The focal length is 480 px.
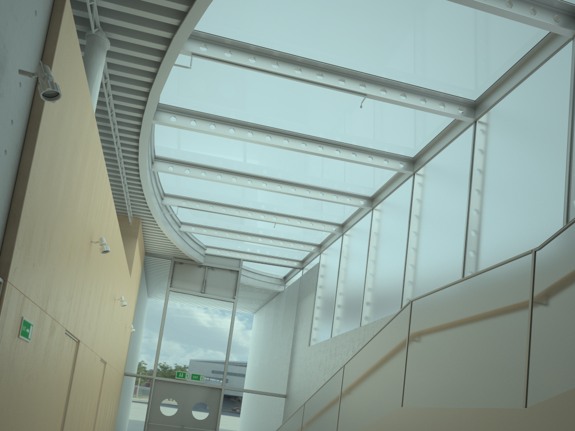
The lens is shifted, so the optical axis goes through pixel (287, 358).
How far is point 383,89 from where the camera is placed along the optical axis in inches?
255

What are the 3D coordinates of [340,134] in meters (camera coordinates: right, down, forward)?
(0.86, -3.63, 7.76)

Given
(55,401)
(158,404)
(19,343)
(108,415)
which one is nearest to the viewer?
(19,343)

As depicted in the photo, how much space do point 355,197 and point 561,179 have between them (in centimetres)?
539

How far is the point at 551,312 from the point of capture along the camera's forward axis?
2794 mm

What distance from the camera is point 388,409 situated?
457 cm

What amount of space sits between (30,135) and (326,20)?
155 inches

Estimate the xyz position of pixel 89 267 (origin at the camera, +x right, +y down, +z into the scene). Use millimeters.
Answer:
(-2351, -1072, 5666)

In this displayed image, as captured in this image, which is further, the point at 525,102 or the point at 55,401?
the point at 525,102

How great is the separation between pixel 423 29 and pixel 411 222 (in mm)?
3152

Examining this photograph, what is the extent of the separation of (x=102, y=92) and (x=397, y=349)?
525cm

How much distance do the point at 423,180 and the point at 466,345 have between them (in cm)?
546

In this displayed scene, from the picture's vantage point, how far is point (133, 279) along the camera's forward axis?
1142 cm

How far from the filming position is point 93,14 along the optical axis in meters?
4.81

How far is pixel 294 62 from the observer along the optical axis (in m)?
6.10

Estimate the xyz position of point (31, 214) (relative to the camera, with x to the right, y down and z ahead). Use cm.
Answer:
(-175, -98, 327)

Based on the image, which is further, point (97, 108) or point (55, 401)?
point (97, 108)

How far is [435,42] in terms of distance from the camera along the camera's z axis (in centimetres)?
566

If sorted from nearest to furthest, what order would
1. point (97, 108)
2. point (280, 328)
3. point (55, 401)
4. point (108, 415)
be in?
point (55, 401) → point (97, 108) → point (108, 415) → point (280, 328)

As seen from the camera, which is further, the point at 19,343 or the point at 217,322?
the point at 217,322

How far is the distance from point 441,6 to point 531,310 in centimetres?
413

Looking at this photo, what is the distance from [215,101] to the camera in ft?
23.2

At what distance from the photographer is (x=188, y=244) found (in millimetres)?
13157
